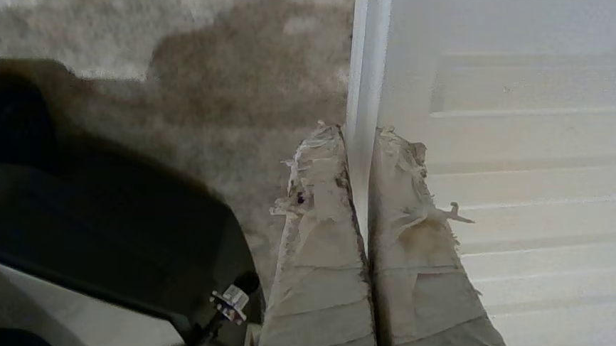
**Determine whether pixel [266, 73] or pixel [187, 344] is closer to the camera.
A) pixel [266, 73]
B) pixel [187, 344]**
B

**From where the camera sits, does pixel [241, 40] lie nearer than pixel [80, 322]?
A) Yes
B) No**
B

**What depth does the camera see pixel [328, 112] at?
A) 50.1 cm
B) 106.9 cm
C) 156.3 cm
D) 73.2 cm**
A

